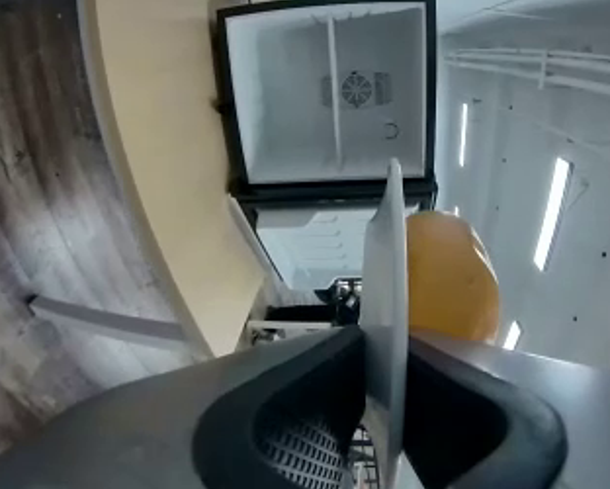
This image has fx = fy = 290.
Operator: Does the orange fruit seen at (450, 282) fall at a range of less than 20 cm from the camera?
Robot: yes
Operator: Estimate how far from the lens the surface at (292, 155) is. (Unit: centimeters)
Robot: approximately 75.7 cm
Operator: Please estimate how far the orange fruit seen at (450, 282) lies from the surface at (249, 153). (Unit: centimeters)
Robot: approximately 61.0 cm
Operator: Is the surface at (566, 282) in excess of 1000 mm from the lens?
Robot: yes
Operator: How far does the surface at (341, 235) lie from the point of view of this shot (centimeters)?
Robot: approximately 74.5 cm
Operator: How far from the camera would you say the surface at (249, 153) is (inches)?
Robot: approximately 25.8 in
